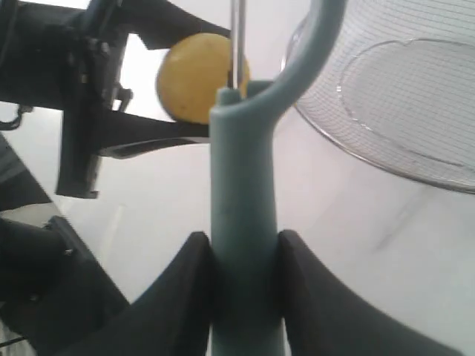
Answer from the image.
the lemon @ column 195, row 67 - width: 0.04 meters
